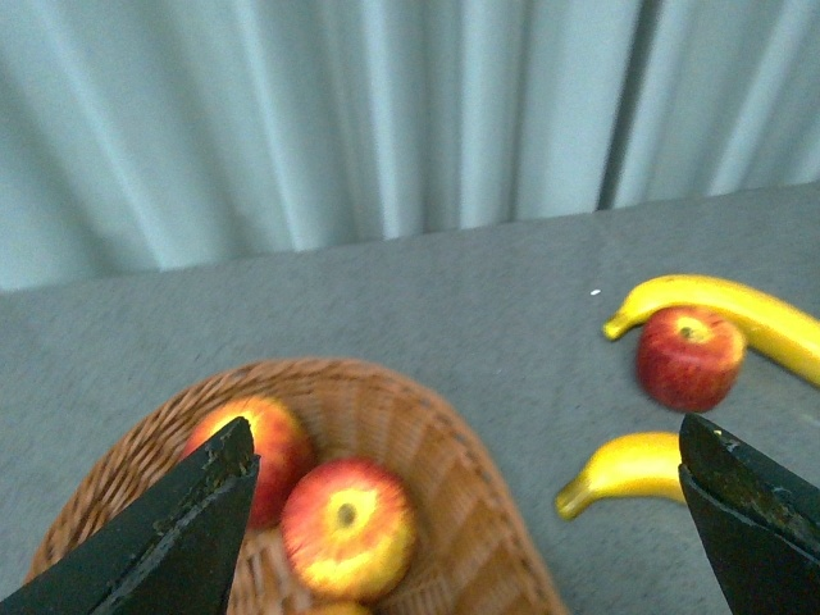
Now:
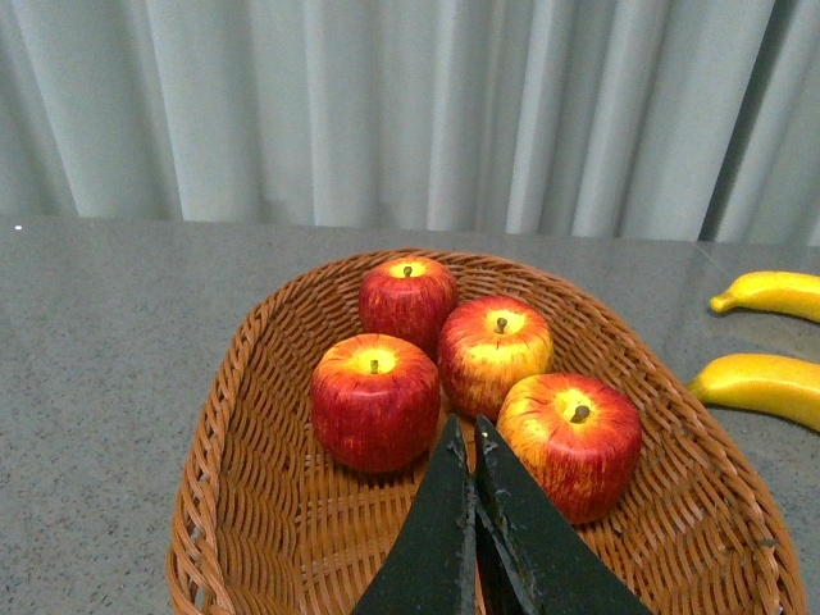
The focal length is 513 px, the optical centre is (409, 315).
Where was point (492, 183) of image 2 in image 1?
[361, 184]
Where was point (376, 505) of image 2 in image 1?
out of view
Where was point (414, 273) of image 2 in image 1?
hidden
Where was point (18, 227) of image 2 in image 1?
out of view
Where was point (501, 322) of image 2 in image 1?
[345, 512]
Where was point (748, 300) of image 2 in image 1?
[642, 319]
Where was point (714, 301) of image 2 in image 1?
[608, 328]
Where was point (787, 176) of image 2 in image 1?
[684, 126]
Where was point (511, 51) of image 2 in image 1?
[347, 32]
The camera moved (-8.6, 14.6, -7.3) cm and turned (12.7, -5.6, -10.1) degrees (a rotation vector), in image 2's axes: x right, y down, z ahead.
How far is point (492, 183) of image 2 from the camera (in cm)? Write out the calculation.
Match in image 1: (361, 184)
Lens distortion: small
Without the rotation = (361, 184) rotated by (-12.7, 5.6, 10.1) degrees = (425, 298)
Parallax in y = 298 - 183 = 115 px
Pixels from centre = 298 - 315 = -17 px
Depth = (focal length * move down - pixels from centre * move ahead) / parallax = (513 * 14.6 - (-17) * (-7.3)) / 115 = (7489.8 - 124.1) / 115 = 7365.7 / 115 = 64.0 cm
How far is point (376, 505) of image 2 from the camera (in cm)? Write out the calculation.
Match in image 1: out of view, so can't triangulate
Depth ~ 26.4 cm
